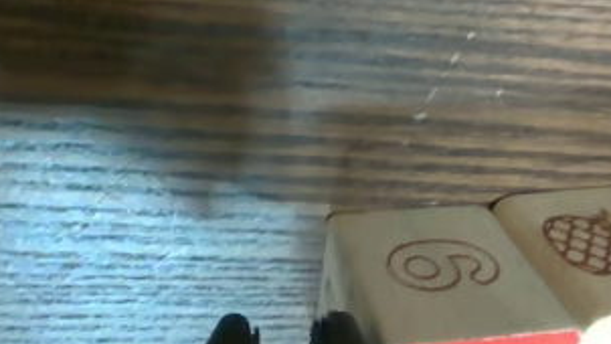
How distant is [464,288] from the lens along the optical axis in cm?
10.1

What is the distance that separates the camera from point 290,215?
11.2cm

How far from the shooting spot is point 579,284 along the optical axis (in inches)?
4.03

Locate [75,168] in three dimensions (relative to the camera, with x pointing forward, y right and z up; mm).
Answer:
(99, -35, 1)

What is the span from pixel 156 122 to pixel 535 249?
2.51 inches

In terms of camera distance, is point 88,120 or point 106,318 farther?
point 106,318

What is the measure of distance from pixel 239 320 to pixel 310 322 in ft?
0.13

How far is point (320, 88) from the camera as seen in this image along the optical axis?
3.95 inches

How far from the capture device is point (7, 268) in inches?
4.17

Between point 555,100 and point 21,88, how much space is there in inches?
3.33

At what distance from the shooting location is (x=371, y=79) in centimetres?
10.2

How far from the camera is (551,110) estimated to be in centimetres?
11.2

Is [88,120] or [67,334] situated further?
[67,334]

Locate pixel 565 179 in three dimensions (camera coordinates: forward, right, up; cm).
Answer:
(12.1, 4.7, -0.1)

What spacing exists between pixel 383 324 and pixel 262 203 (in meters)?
0.03

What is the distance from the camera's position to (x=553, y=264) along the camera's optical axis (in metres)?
0.11

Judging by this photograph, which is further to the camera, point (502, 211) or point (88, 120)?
point (502, 211)

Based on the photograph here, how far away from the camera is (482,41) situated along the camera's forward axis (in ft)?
0.34

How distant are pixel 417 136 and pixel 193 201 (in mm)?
38

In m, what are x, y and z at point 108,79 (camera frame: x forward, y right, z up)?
(0.092, -0.028, 0.013)

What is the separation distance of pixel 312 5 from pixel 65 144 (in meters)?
0.04
